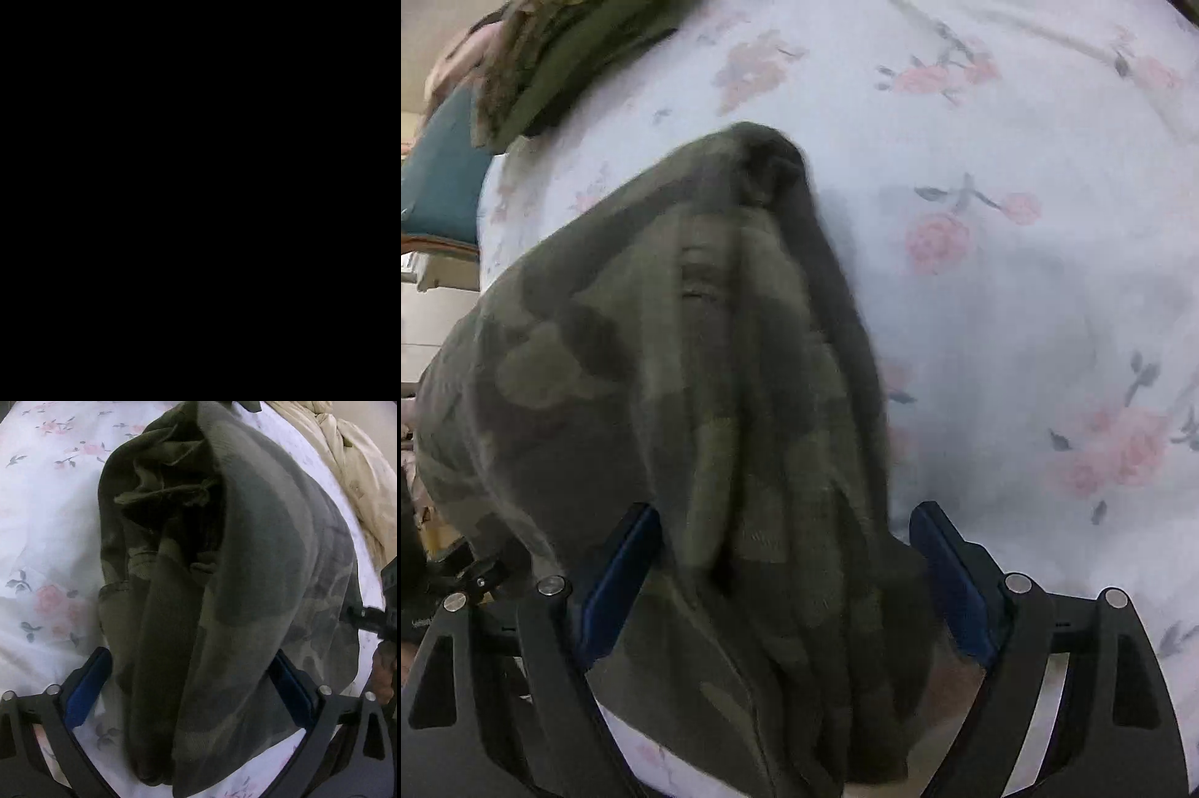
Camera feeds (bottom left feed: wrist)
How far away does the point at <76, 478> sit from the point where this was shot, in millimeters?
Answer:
122 mm
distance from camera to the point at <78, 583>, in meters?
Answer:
0.115 m
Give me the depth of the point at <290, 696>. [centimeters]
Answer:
7.8 cm
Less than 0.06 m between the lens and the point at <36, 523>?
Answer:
no
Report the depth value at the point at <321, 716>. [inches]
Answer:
1.9 in
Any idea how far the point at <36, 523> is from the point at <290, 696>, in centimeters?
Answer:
21.2 cm
